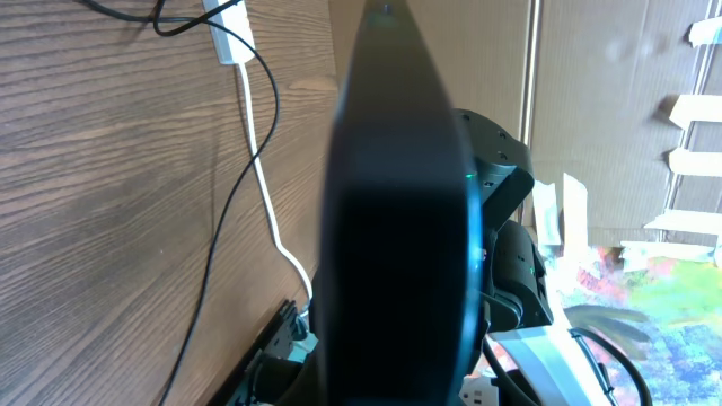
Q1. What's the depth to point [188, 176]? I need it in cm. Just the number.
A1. 43.9

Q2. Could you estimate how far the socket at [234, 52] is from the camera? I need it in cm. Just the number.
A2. 47.7

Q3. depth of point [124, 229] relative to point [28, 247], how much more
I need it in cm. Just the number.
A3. 7.8

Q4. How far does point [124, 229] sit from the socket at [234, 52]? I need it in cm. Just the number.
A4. 26.1

